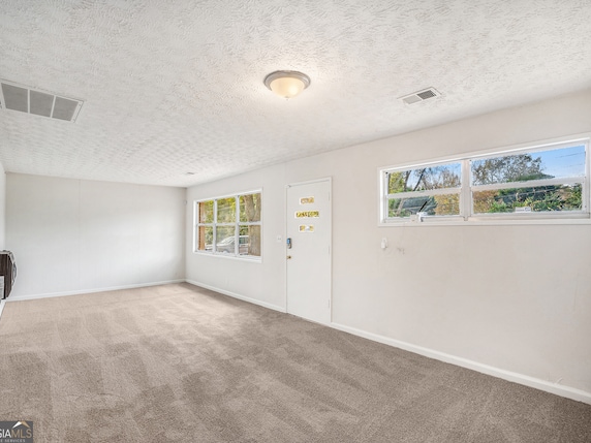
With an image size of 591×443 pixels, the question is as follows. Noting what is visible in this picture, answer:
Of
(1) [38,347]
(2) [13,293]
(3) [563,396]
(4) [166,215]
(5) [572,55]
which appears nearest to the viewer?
(5) [572,55]

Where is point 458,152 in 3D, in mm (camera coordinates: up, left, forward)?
(709, -1666, 3222)

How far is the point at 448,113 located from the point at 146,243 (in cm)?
700

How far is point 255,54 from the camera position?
202cm

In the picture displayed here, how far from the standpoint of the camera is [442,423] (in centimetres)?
226

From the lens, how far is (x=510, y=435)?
2130 mm

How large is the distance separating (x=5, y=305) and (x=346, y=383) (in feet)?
20.8

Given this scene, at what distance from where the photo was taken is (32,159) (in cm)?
489

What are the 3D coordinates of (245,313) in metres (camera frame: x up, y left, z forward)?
(-1.49, 0.81, 5.12)

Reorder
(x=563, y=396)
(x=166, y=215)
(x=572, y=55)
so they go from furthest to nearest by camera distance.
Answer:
(x=166, y=215) → (x=563, y=396) → (x=572, y=55)

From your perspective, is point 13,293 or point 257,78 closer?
point 257,78

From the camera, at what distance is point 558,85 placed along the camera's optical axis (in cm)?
243

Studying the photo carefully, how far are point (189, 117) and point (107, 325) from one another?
10.8 ft

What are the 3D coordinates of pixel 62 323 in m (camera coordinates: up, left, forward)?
(-1.48, 3.38, 4.60)

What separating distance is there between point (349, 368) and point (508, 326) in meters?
1.51

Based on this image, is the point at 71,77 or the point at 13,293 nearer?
the point at 71,77

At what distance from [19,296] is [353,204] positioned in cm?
656

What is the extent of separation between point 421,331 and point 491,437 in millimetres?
1371

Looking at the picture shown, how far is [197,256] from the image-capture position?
7699mm

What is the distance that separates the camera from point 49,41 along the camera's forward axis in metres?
1.88

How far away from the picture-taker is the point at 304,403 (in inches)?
98.4

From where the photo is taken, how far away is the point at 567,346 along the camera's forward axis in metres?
2.57

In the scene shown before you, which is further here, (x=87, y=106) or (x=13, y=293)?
(x=13, y=293)
